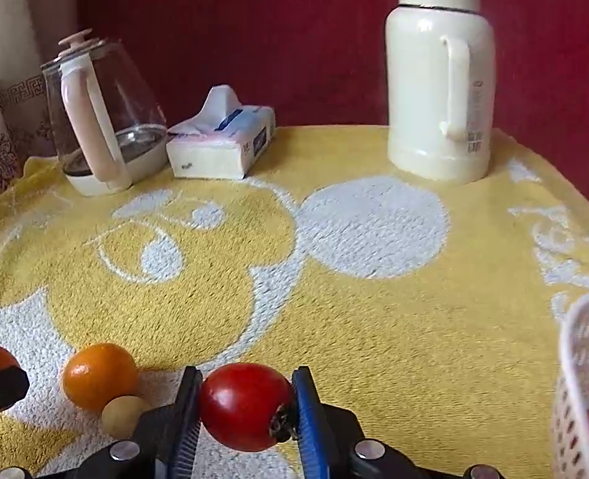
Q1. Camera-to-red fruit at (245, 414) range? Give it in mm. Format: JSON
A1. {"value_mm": 101}

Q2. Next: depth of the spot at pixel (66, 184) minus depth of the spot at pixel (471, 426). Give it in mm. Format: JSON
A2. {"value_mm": 313}

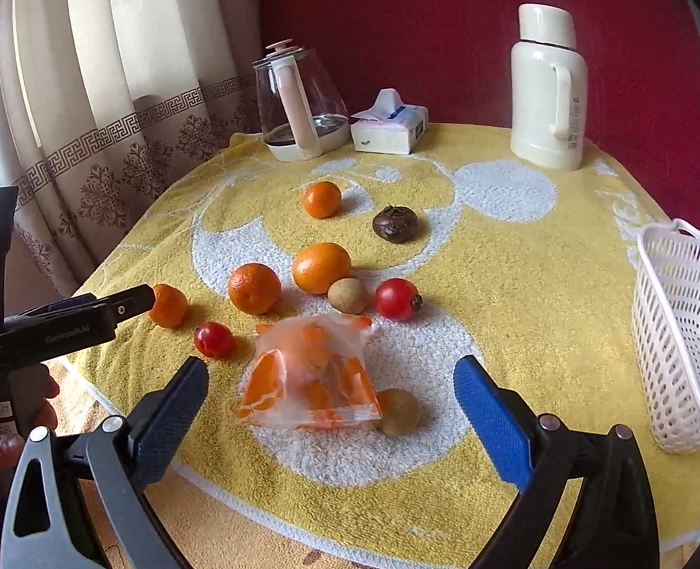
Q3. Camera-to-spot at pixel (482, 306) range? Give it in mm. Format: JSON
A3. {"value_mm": 204}

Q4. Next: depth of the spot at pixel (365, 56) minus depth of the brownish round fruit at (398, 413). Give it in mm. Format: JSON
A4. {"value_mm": 641}

